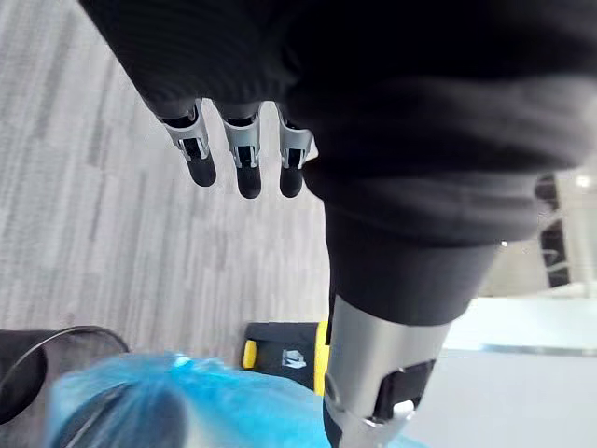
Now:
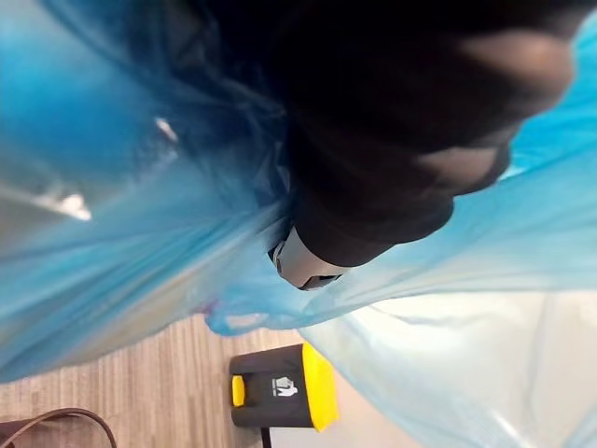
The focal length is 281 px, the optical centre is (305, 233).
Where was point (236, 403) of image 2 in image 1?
[245, 365]
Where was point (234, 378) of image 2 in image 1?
[248, 342]
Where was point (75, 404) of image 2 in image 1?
[109, 333]
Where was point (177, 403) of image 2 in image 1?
[194, 352]
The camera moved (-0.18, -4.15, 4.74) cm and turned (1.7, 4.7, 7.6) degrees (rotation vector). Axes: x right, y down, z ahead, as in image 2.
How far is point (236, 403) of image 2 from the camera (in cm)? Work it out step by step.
Same point in image 1: (245, 365)
Lens distortion: small
With the camera's turn undone = (245, 365) rotated by (-1.7, -4.7, -7.6) degrees = (239, 387)
Parallax in y = 387 - 403 = -16 px
Pixels from centre = 387 - 233 = 154 px
Depth = (focal length · move down - pixels from centre · move ahead) / parallax = (281 · (-4.15) - 154 · 4.74) / (-16) = (-1166.15 - 729.96) / (-16) = -1896.11 / (-16) = 118.5 cm
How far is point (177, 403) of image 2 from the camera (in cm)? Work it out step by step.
Same point in image 1: (194, 352)
Lens distortion: small
With the camera's turn undone = (194, 352) rotated by (-1.7, -4.7, -7.6) degrees = (183, 382)
Parallax in y = 382 - 403 = -21 px
Pixels from centre = 382 - 233 = 149 px
Depth = (focal length · move down - pixels from centre · move ahead) / parallax = (281 · (-4.15) - 149 · 4.74) / (-21) = (-1166.15 - 706.26) / (-21) = -1872.41 / (-21) = 89.2 cm
